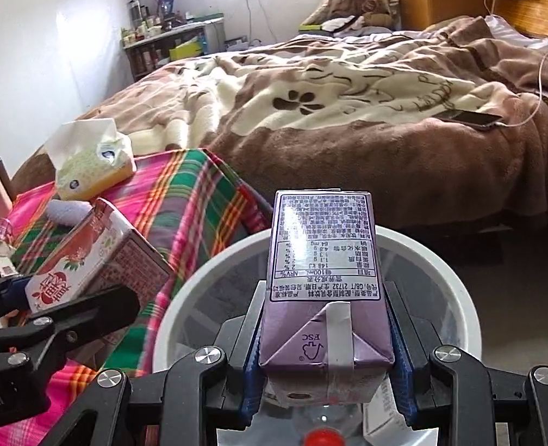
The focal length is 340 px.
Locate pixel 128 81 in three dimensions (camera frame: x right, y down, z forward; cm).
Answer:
(-118.7, -108.7, 231.4)

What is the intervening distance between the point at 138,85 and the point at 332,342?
1.481 meters

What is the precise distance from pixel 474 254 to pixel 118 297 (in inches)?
38.12

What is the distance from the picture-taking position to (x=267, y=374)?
0.087 metres

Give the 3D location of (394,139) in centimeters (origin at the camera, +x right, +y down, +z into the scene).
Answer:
(21.4, -14.9, 56.1)

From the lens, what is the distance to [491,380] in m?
0.061

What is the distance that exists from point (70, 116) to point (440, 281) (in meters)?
2.165

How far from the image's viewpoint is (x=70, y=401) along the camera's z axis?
20.7cm

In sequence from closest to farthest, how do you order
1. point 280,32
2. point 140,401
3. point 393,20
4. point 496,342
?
1. point 140,401
2. point 496,342
3. point 393,20
4. point 280,32

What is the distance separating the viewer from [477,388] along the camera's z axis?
0.193 feet

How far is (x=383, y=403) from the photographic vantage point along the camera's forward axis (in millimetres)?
236

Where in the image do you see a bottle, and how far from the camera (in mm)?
(325, 439), 206 mm

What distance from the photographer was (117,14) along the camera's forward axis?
2.040 metres

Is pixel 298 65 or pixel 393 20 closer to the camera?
pixel 298 65

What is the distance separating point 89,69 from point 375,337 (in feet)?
8.001

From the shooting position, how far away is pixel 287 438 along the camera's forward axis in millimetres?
264

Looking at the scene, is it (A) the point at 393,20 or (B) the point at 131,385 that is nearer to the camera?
(B) the point at 131,385

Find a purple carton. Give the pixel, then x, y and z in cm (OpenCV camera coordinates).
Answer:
(325, 283), at (1.5, 1.8, 9.8)

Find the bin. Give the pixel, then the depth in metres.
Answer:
(461, 299), 0.213 metres

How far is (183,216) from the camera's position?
1.302 ft
